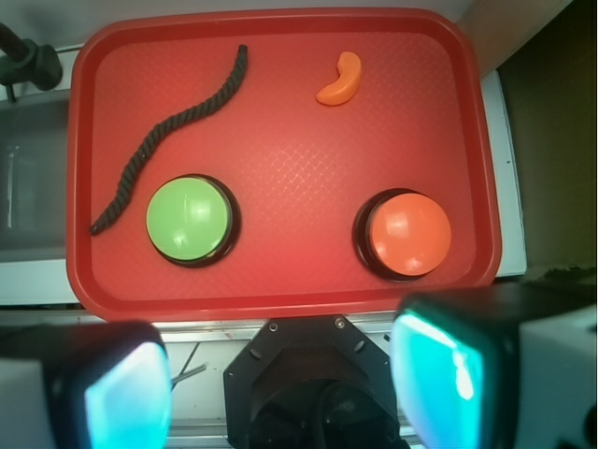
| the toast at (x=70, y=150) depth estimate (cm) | Not in the image. |
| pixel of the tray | (x=281, y=281) |
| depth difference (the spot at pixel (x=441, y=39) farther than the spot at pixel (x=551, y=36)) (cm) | 5.7 |
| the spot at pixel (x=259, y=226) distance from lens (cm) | 29.9 |
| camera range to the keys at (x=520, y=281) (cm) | Not in frame. |
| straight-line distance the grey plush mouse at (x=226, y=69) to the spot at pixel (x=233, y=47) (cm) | No grey plush mouse visible. |
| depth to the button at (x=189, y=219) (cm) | 26.5 |
